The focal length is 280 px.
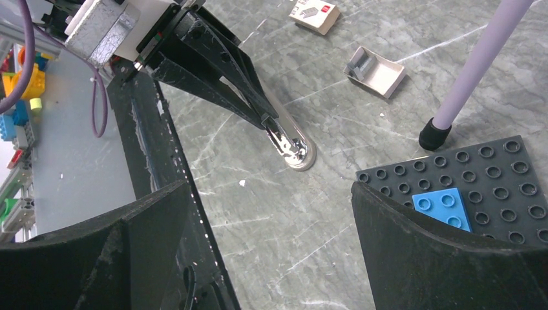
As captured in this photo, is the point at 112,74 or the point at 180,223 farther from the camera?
the point at 112,74

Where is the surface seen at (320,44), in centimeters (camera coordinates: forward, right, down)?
(32.5, 4.9, -12.7)

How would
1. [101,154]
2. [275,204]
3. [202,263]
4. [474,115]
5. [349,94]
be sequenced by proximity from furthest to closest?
1. [101,154]
2. [202,263]
3. [275,204]
4. [349,94]
5. [474,115]

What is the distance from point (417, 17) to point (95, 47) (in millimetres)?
276

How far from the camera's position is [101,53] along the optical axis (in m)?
0.176

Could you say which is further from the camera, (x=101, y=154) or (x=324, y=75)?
(x=101, y=154)

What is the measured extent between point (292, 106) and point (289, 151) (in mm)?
60

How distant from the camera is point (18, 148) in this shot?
734 millimetres

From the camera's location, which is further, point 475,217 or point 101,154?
point 101,154

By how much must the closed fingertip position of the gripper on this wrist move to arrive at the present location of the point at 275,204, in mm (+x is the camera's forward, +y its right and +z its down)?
(172, 2, 39)

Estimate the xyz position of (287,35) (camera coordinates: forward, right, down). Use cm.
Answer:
(35.4, 1.1, -15.0)

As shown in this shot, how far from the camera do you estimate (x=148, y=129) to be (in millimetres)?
481

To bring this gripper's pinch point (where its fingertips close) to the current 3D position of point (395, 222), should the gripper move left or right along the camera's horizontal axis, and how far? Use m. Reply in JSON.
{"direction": "right", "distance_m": 0.044}

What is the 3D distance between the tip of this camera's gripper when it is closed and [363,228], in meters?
0.052

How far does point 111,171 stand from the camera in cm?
51.8

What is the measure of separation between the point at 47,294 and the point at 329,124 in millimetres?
271

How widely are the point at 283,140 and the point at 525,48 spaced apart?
22.0cm

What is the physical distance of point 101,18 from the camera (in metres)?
0.165

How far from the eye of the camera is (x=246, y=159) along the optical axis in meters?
0.355

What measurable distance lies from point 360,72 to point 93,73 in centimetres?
62.1

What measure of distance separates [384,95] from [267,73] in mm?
158

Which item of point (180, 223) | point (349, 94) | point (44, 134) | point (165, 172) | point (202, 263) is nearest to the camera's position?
point (180, 223)

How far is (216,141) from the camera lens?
1.279 ft

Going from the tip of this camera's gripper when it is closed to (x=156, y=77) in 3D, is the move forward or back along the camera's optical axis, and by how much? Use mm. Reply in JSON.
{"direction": "forward", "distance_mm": 78}

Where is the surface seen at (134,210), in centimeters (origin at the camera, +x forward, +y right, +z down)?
(10.1, -5.2, 2.0)

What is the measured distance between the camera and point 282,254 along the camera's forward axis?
12.03 inches

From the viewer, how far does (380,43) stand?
287 mm
